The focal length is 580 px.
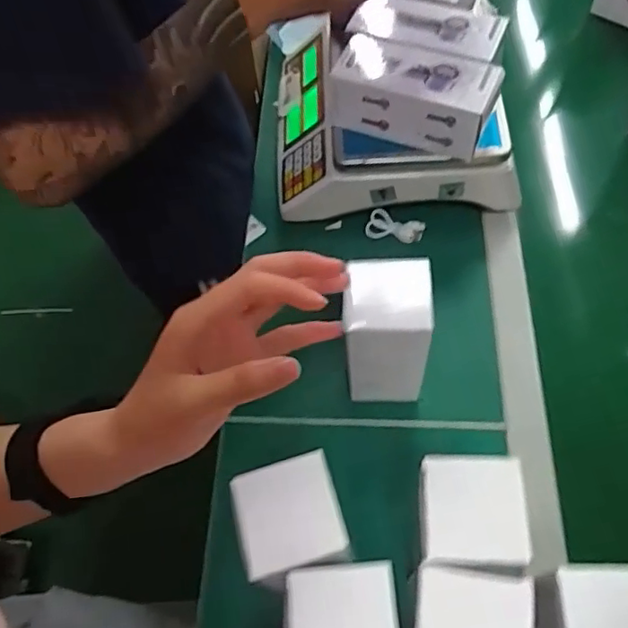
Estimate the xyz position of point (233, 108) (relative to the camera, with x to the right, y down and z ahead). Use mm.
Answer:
(-80, -206, 584)

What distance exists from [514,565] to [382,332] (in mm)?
198

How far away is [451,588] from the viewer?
39.5 cm

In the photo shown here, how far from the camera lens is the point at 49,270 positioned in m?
1.768

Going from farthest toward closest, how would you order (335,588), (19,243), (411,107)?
(19,243), (411,107), (335,588)

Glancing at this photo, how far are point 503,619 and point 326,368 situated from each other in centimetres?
29.3

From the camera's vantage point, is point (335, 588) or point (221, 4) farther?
point (221, 4)

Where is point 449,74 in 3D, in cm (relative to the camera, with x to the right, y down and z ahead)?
(13.6, -24.0, 58.5)

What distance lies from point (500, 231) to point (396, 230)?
0.436 ft

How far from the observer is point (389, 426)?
61.0 centimetres

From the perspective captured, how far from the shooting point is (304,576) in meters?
0.402

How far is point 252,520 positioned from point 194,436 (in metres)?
0.143

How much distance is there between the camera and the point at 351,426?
61.4cm

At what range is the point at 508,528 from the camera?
409mm

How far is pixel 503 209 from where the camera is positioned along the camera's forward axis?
70.5 centimetres

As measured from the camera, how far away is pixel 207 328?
0.279 meters

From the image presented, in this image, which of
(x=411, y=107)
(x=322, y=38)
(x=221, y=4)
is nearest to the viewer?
(x=221, y=4)

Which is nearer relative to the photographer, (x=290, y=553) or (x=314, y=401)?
(x=290, y=553)

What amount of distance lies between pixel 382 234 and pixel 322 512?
40.1cm

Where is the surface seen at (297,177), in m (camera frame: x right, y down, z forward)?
(-0.020, -0.165, 0.707)

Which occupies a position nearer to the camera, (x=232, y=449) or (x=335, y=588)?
(x=335, y=588)

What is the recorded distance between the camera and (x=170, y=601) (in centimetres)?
69.7

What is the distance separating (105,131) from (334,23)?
1.572 ft
